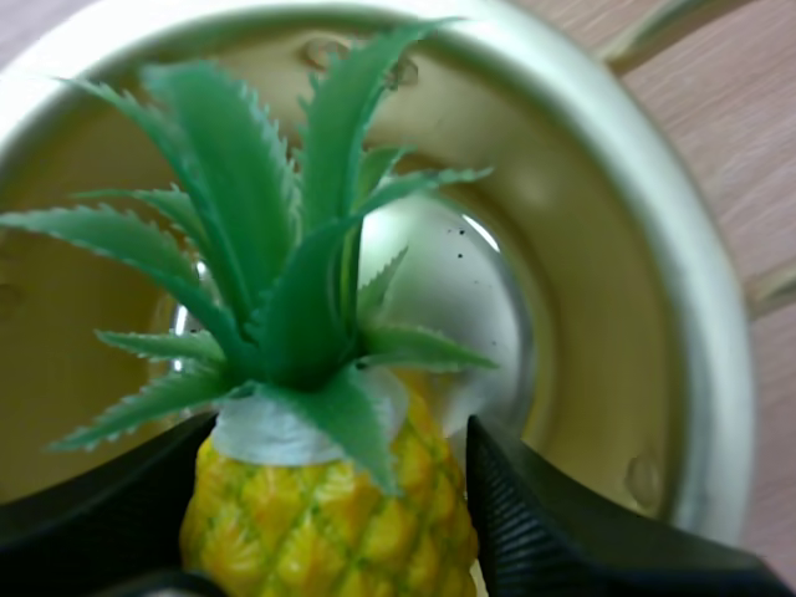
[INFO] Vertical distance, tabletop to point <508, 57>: 7.2 cm
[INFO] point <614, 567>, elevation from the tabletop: 10.0 cm
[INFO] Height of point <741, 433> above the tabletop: 7.4 cm
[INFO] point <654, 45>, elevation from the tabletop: 0.0 cm
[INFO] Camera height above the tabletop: 15.5 cm
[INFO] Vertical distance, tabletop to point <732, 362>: 7.4 cm
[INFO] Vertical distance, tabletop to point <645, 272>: 6.5 cm
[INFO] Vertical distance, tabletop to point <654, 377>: 6.2 cm
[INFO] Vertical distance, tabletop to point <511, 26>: 7.4 cm
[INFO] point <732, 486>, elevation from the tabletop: 7.4 cm
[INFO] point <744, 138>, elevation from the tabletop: 0.0 cm
